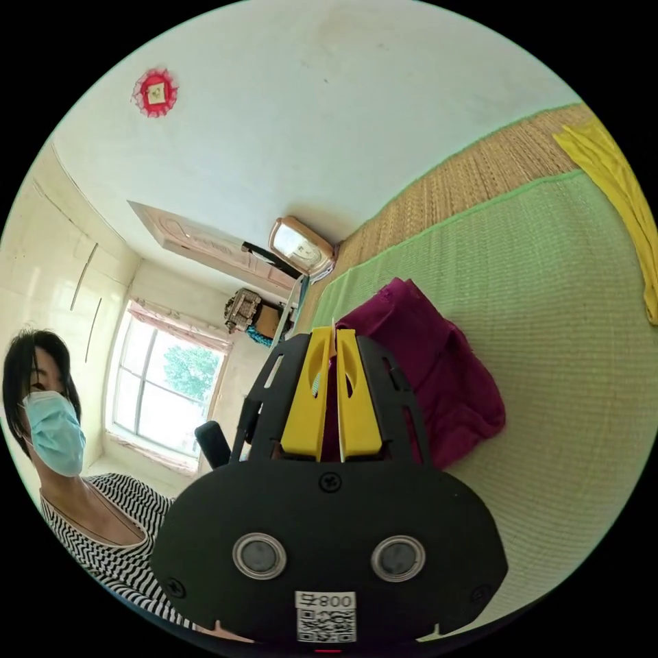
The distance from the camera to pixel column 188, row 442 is 2.884 meters.
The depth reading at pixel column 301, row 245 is 1.017 meters.
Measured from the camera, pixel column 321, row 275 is 1.119 meters away.
